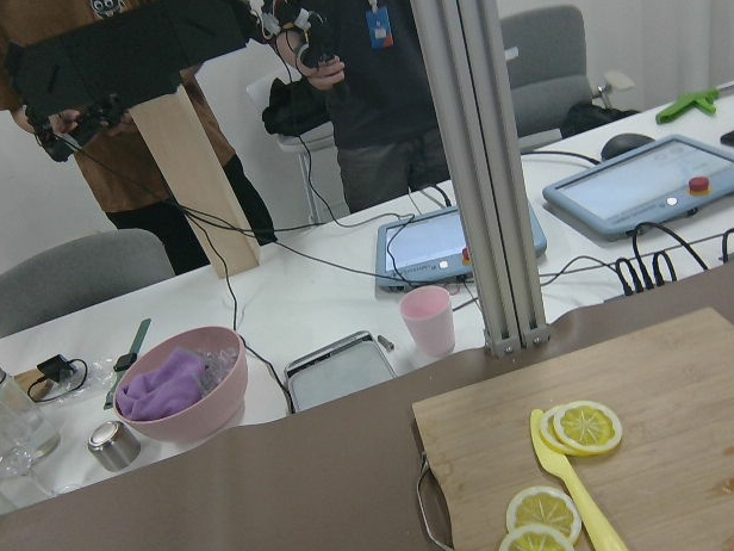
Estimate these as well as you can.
Of the two, the pink bowl located at (180, 389) and the metal post located at (489, 228), which one is farther back? -> pink bowl
Find the distance between the surface at (484, 353) and the camera. Give it in mm. Leave out the unit. -> 631
For the log: distance between the pink bowl located at (180, 389) and the metal post located at (489, 228)? Give it in mm. Leave out the unit. -> 478
What is the direct line distance between the surface at (368, 242) and the surface at (37, 309)? Give it in mm. Leave out the unit. -> 820
How far from the camera would you say the surface at (557, 542) is? Give it in mm. Leave out the unit. -> 416
